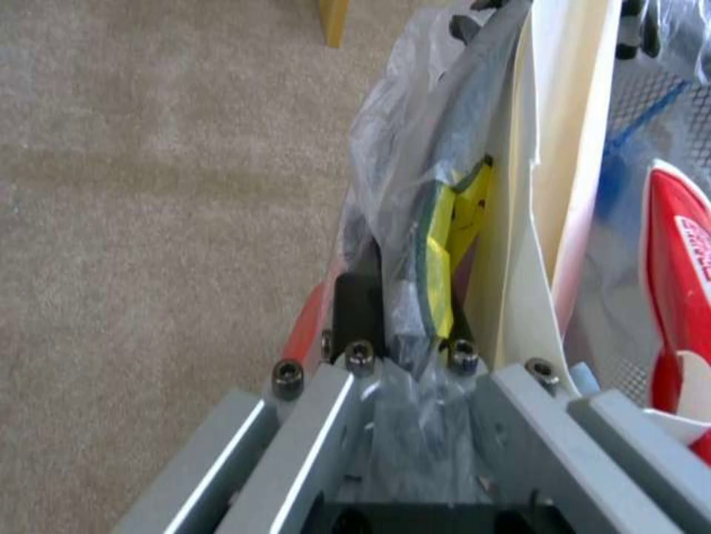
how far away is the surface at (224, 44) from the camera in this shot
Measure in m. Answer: 0.619 m
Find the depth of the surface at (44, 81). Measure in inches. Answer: 19.5 in
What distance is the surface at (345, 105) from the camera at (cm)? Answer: 64.0 cm
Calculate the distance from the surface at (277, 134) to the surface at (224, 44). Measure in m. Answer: 0.176 m
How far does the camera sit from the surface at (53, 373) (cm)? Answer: 35.4 cm
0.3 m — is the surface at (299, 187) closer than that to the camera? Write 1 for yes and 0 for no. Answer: 0
